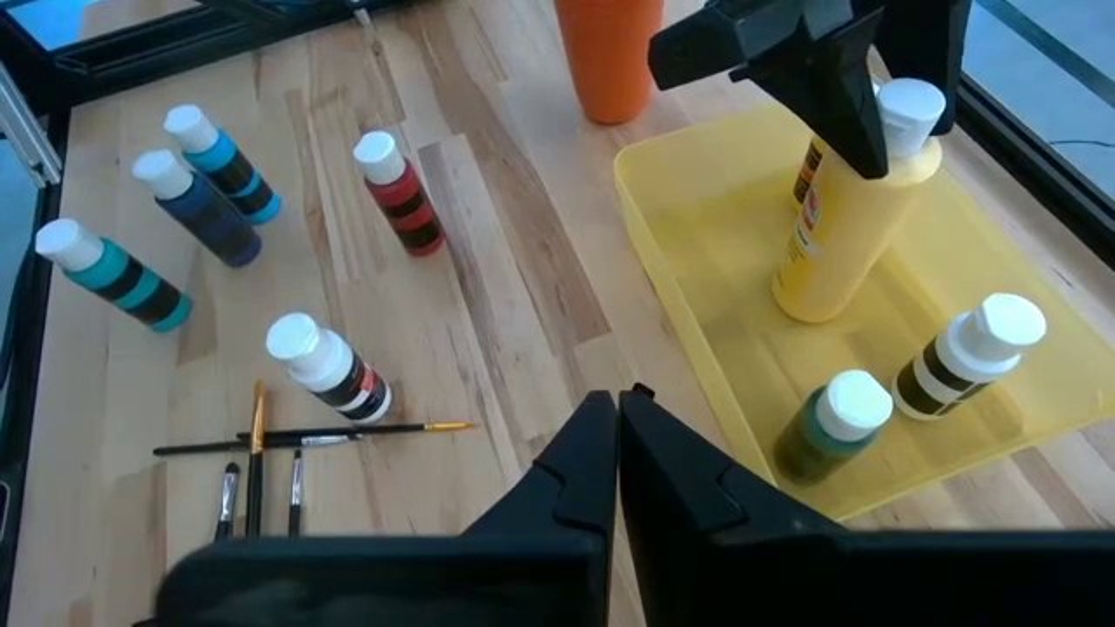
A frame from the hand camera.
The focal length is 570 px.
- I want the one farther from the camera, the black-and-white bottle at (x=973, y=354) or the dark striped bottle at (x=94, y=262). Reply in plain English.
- Between the black-and-white bottle at (x=973, y=354) and the dark striped bottle at (x=94, y=262), the one lying at greater depth is the dark striped bottle.
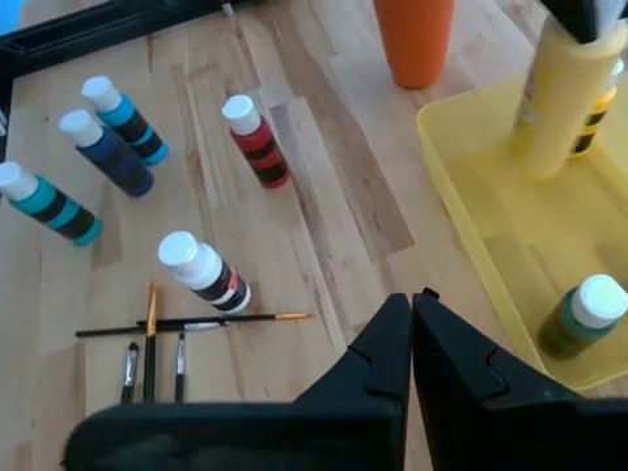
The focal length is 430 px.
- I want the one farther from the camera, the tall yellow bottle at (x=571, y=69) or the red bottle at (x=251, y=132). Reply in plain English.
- Between the tall yellow bottle at (x=571, y=69) and the red bottle at (x=251, y=132), the one lying at greater depth is the red bottle.
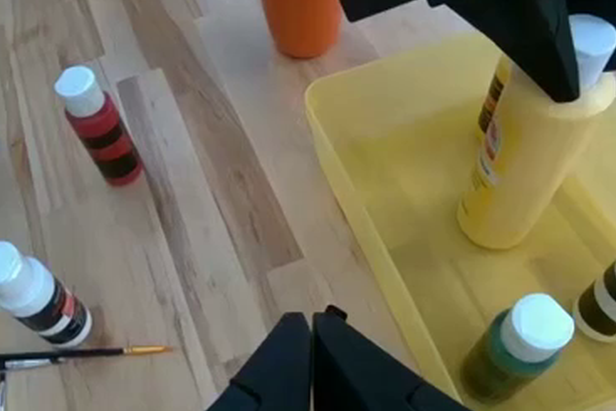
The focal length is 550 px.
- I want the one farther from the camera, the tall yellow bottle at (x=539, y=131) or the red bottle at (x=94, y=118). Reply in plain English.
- Between the tall yellow bottle at (x=539, y=131) and the red bottle at (x=94, y=118), the one lying at greater depth is the red bottle.
